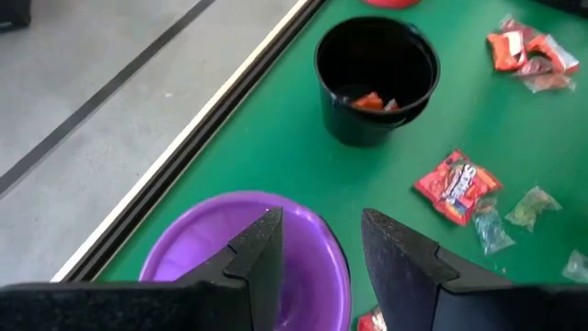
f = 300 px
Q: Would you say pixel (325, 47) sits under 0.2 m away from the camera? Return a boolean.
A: False
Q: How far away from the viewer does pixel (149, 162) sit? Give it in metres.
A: 1.35
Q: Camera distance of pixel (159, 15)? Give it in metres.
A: 1.74
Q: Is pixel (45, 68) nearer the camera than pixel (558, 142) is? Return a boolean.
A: False
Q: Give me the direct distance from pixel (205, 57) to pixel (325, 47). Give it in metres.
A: 1.40
